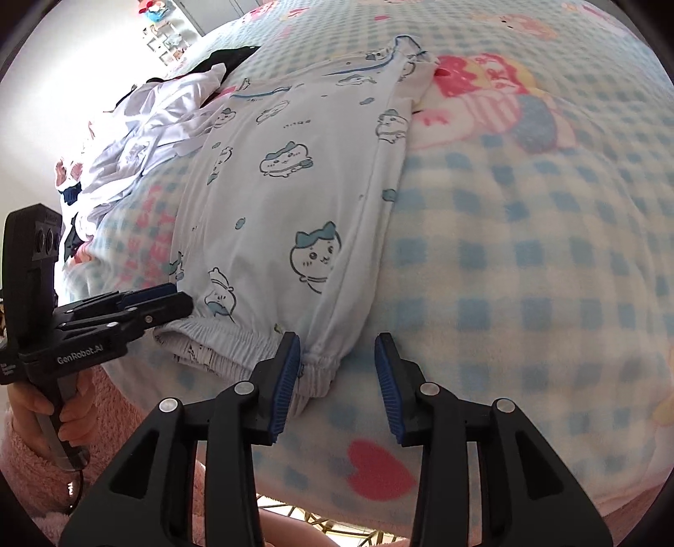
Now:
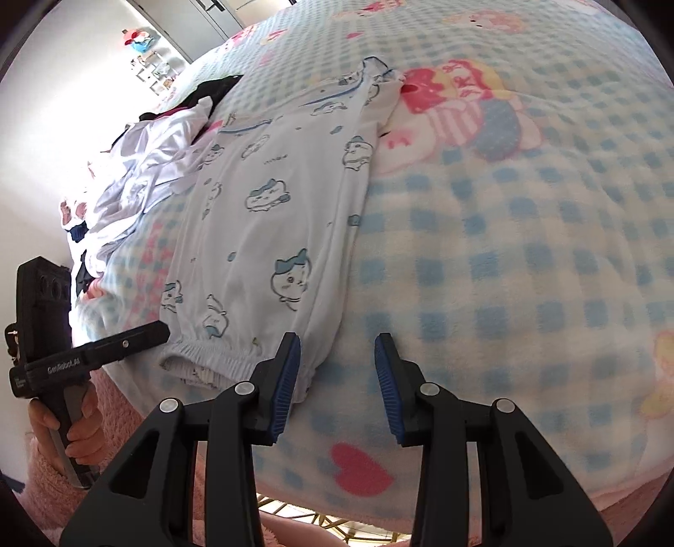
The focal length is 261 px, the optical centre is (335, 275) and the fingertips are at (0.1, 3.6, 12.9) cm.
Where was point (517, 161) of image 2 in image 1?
[556, 157]
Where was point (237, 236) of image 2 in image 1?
[249, 203]
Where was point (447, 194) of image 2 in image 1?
[489, 178]
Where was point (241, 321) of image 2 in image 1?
[252, 300]
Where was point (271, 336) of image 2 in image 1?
[289, 319]
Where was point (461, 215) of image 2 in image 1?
[503, 201]
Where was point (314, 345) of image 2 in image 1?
[339, 334]
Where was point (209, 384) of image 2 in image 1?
[205, 366]
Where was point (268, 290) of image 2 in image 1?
[286, 267]
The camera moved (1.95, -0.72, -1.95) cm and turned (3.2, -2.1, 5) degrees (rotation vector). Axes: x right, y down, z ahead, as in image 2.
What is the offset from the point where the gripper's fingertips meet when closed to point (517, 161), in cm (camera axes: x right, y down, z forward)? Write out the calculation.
Match in image 1: (556, 157)
Lens distortion: too large to triangulate
Estimated depth: about 12.6 cm
Right of the camera: about 11.8 cm
Down from the camera: about -7.4 cm
From the fingertips = (right, down, depth) - fingertips = (11.8, -7.4, 12.6) - (0.1, 3.6, 12.9) = (11.7, -11.0, -0.3) cm
Would the fingertips close on that exact spot? no
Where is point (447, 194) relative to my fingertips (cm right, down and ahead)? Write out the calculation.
Match in image 1: (489, 178)
Lens distortion: too large to triangulate
Estimated depth: about 14.1 cm
Right of the camera: about 6.8 cm
Down from the camera: about -4.9 cm
From the fingertips = (right, down, depth) - fingertips = (6.8, -4.9, 14.1) - (0.1, 3.6, 12.9) = (6.7, -8.5, 1.2) cm
Would the fingertips close on that exact spot? no
